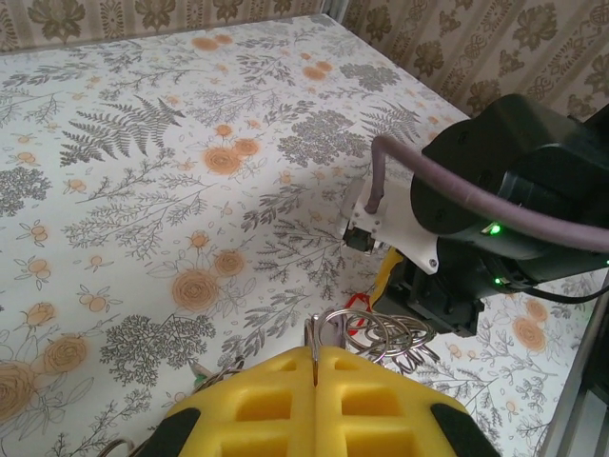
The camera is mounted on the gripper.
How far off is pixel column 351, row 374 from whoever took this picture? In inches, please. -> roughly 2.9 inches
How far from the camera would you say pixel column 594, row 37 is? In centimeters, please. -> roughly 57.3 centimeters
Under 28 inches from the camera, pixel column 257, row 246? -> yes
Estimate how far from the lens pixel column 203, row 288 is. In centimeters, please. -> roughly 33.5 centimeters
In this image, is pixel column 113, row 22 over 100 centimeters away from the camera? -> no
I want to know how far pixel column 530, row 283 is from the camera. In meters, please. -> roughly 0.229 meters
